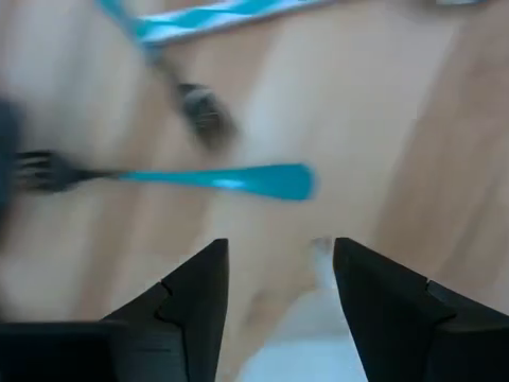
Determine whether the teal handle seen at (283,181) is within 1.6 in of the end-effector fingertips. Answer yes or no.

No.

